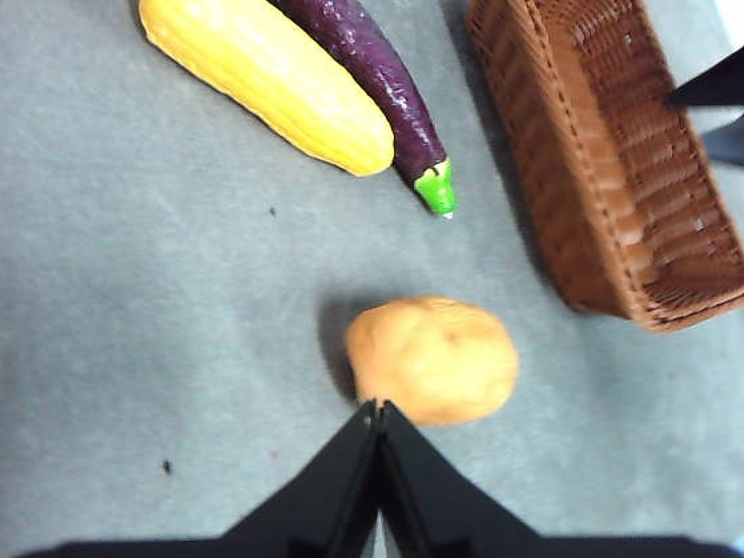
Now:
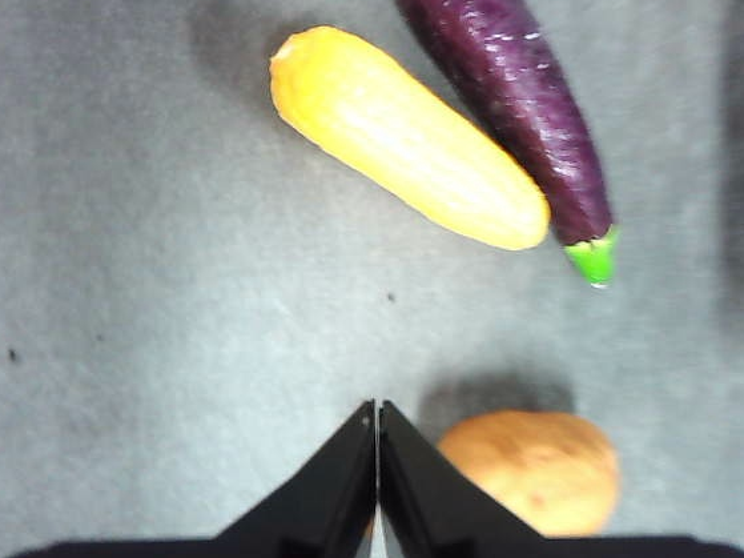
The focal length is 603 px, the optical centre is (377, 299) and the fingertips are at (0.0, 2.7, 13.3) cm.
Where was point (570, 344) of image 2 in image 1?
[438, 273]
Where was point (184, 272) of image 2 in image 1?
[62, 158]
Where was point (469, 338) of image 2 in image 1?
[350, 258]
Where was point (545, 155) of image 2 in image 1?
[380, 88]
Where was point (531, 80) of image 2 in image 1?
[357, 22]
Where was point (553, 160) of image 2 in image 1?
[387, 92]
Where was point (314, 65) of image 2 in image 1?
out of view
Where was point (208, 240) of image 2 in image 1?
[85, 134]
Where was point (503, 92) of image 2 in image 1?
[337, 32]
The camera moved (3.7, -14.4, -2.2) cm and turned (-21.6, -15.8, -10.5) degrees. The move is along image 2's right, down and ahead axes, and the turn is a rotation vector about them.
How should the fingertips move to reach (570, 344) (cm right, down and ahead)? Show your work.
In image 1: (438, 273)
Lens distortion: small
Without the rotation = (438, 273) rotated by (21.6, 15.8, 10.5) degrees = (659, 49)
Parallax in y = 49 - 344 = -295 px
Pixels from centre = 49 - 299 = -250 px
Depth = (focal length × move down - pixels from centre × move ahead) / parallax = (603 × (-14.4) - (-250) × (-2.2)) / (-295) = (-8683.2 - 550) / (-295) = -9233.2 / (-295) = 31.3 cm
Right of the camera = (x - centre x) × depth / focal length = (570 - 377) × 31.3 / 603 = 10.0 cm
Down from the camera = (y - centre y) × depth / focal length = (344 - 299) × 31.3 / 603 = 2.3 cm
From the fingertips = (right, down, depth) - fingertips = (10.0, 2.3, 31.3) - (0.0, 2.7, 13.3) = (10.0, -0.4, 18.0) cm
Between the fingers? no
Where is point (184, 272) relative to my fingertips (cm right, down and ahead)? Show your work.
In image 1: (62, 158)
Lens distortion: small
Without the rotation = (62, 158) rotated by (21.6, 15.8, 10.5) degrees = (268, -138)
Parallax in y = -138 - 272 = -410 px
Pixels from centre = -138 - 299 = -437 px
Depth = (focal length × move down - pixels from centre × move ahead) / parallax = (603 × (-14.4) - (-437) × (-2.2)) / (-410) = (-8683.2 - 961.4) / (-410) = -9644.6 / (-410) = 23.5 cm
Right of the camera = (x - centre x) × depth / focal length = (184 - 377) × 23.5 / 603 = -7.5 cm
Down from the camera = (y - centre y) × depth / focal length = (272 - 299) × 23.5 / 603 = -1.1 cm
From the fingertips = (right, down, depth) - fingertips = (-7.5, -1.1, 23.5) - (0.0, 2.7, 13.3) = (-7.5, -3.8, 10.2) cm
Between the fingers? no
